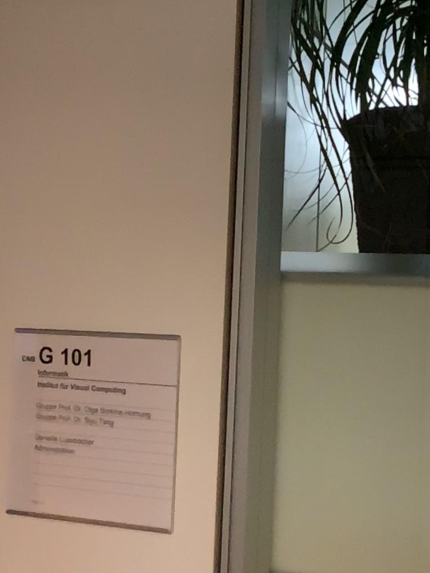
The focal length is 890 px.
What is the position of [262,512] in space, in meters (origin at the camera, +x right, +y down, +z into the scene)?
(0.06, 0.26, 1.04)

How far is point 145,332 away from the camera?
3.30 ft

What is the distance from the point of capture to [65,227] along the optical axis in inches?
41.5

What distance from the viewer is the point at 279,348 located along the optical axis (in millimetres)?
1062

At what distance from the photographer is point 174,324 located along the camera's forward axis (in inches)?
39.1

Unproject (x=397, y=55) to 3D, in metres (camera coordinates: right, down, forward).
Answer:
(0.24, -0.31, 1.17)

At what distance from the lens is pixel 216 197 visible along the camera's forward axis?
98cm

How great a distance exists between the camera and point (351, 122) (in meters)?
1.23

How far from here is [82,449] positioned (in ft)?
3.38

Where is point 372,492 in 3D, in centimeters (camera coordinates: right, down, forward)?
(18, 23, 101)

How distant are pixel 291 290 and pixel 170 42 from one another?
318mm

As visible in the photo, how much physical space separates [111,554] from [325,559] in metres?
0.24

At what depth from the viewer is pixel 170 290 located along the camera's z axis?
1.00m

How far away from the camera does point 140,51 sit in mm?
1017
